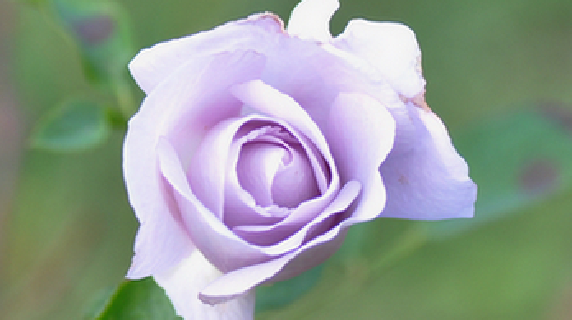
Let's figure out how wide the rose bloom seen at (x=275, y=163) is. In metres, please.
0.074 m
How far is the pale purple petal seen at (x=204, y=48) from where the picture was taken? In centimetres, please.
28.2 cm
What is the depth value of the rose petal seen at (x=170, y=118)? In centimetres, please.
28.4 cm
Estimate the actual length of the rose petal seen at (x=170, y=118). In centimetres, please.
4.9 cm
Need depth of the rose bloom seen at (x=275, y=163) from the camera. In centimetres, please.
28.8 cm
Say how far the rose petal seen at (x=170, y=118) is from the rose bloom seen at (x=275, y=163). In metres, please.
0.024 m
